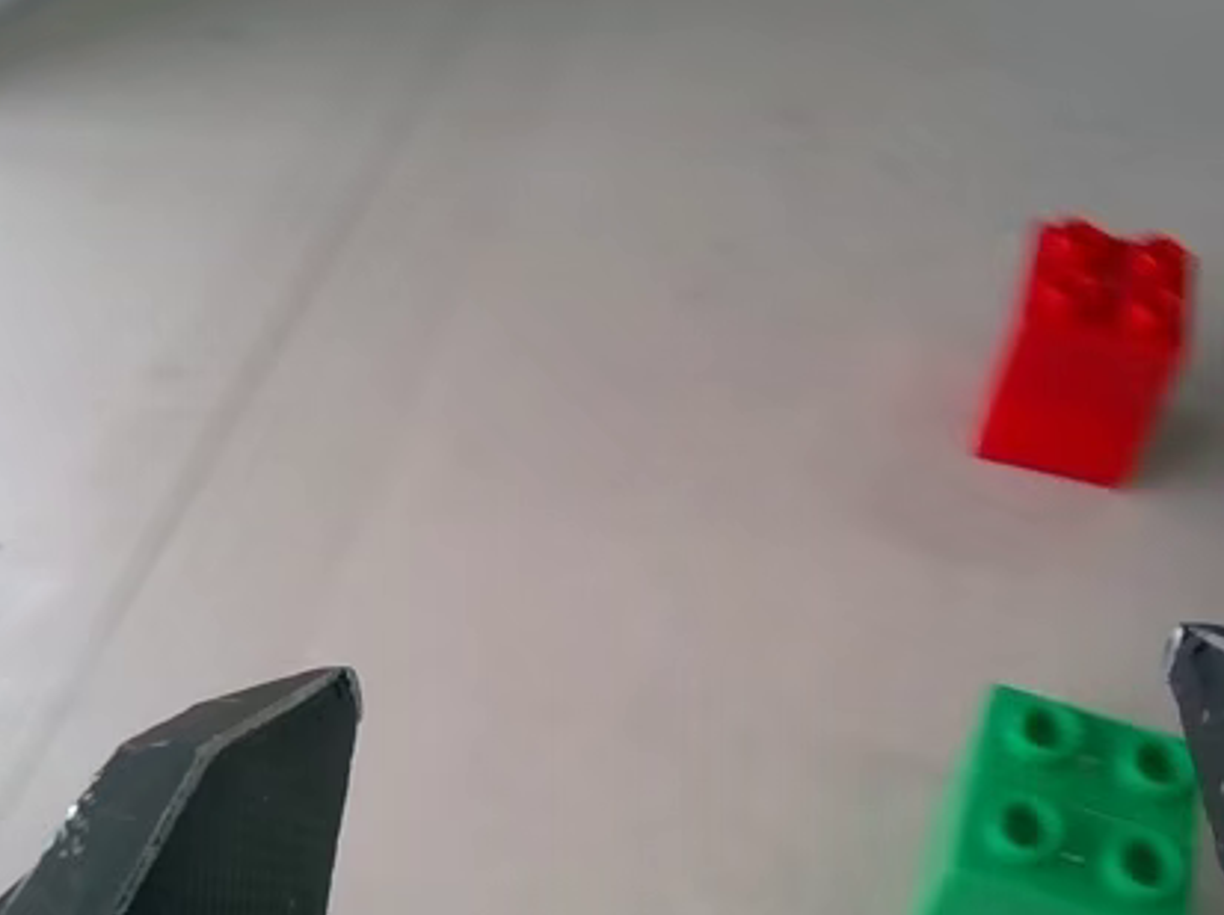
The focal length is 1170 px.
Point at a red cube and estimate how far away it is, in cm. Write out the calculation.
Location: (1103, 327)
Endpoints: (1056, 473), (1127, 240)
Apparent size = sqrt((1127 - 1056)**2 + (473 - 240)**2) = 244 px
Physical size ~ 4.6 cm
Depth = focal length * physical size / apparent size = 1170 * 4.6 / 244 = 22.1 cm
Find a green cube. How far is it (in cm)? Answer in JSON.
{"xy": [1056, 875], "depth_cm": 15.4}
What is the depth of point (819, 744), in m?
0.204
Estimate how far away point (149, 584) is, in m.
0.226
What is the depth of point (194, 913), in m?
0.070
